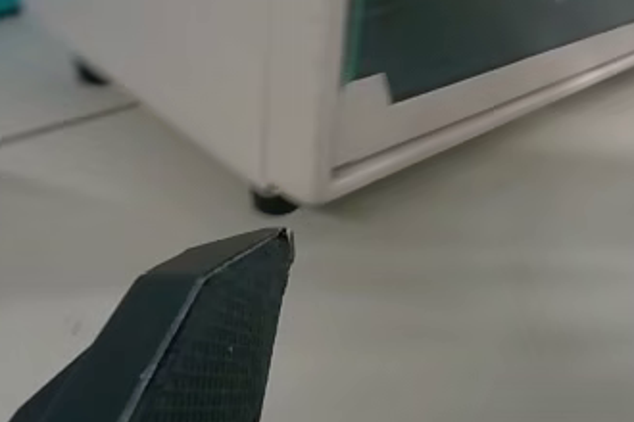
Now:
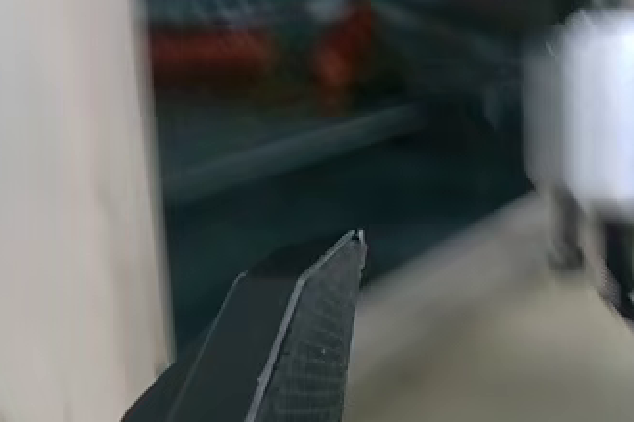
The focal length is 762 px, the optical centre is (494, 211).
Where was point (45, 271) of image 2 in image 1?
[251, 17]
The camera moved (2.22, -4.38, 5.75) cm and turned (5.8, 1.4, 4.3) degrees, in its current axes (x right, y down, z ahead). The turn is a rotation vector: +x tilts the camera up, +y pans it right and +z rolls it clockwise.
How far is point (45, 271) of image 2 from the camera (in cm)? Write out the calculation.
In image 1: (251, 17)
Lens distortion: small
With the camera's turn undone = (251, 17) rotated by (-5.8, -1.4, -4.3) degrees = (224, 115)
Disparity in x = 224 - 45 = 179 px
Pixels from centre = 224 - 494 = -270 px
Depth = (focal length * move right - pixels from centre * move ahead) / disparity = (762 * 2.22 - (-270) * 5.75) / 179 = (1691.64 - (-1552.5)) / 179 = 3244.14 / 179 = 18.1 cm
